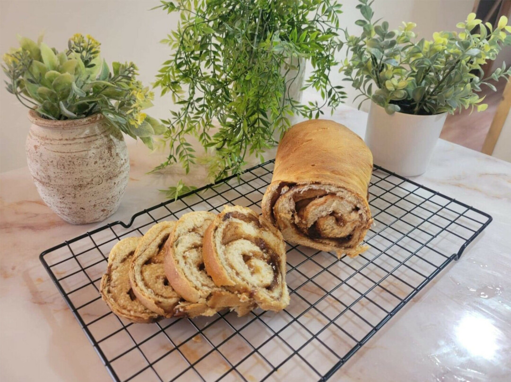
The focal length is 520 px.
Checking: how far is the loaf of bread seen at <321, 188> from pixel <385, 297>?
13.1 centimeters.
Work out how far the white ceramic plant pot seen at <78, 166> is from the camera's viewpoint.
56.0 centimeters.
How far into the scene is the loaf of bread seen at <321, 188>, counting from the camera?
54.2 centimeters.
At what distance from the camera does pixel <216, 277> appear?
48.7 centimeters.
